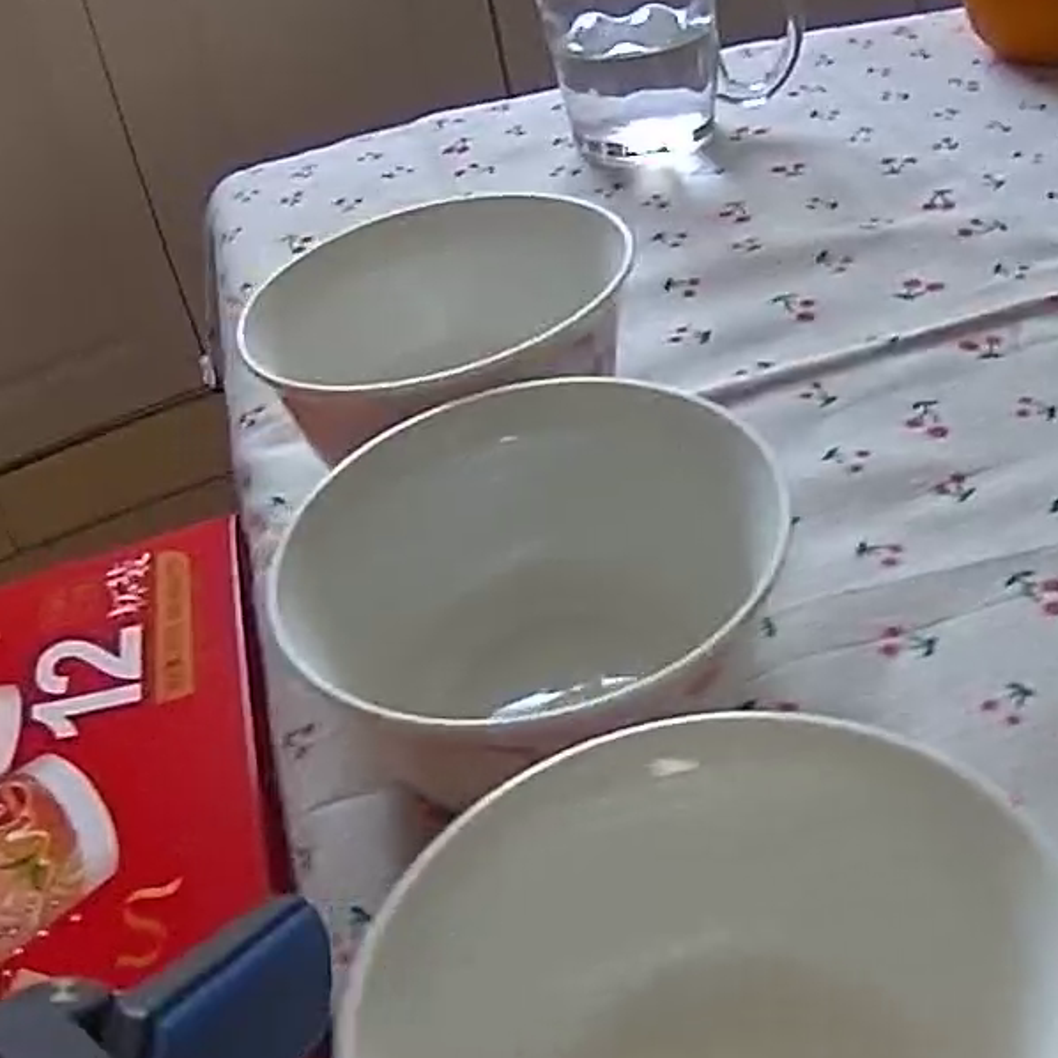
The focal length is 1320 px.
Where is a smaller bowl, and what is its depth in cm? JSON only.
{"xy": [459, 296], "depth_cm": 38.3}
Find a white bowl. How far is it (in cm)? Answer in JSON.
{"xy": [536, 568], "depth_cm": 30.5}
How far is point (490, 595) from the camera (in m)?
0.301
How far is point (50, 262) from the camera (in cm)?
112.9
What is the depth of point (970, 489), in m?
0.341
